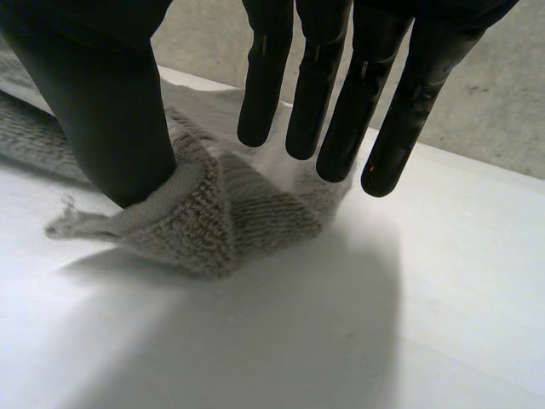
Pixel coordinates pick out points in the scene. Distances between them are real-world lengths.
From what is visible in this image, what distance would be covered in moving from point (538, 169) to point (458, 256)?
0.360m

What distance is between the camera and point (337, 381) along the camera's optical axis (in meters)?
0.211

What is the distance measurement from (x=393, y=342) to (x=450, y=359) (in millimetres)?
41

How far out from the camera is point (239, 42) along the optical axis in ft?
2.116

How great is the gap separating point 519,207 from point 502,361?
0.292 meters

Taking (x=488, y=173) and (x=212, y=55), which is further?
(x=212, y=55)

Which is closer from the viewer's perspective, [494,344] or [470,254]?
[494,344]

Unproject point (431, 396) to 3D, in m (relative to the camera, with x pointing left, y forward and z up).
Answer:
(-0.104, 0.213, -0.125)

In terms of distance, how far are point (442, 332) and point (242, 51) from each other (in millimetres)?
586

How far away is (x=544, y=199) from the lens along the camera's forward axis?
488mm

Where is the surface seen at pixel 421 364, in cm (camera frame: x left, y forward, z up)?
(-10.6, 23.1, -11.3)

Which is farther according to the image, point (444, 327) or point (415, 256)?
point (415, 256)

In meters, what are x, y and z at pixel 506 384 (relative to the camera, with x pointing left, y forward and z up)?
(-0.161, 0.226, -0.124)

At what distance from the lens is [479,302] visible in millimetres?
287

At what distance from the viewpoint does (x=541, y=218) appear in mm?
435

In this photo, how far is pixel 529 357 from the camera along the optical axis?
248 millimetres

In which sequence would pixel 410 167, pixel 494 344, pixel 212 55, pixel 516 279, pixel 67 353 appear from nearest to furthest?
pixel 67 353
pixel 494 344
pixel 516 279
pixel 410 167
pixel 212 55

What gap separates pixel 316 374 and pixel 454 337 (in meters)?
0.118

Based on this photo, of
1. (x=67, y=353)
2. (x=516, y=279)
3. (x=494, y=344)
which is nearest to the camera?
(x=67, y=353)

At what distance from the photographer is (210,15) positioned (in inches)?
25.43

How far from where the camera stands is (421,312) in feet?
0.879

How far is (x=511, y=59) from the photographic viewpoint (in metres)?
0.518

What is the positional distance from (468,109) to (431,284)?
1.304ft
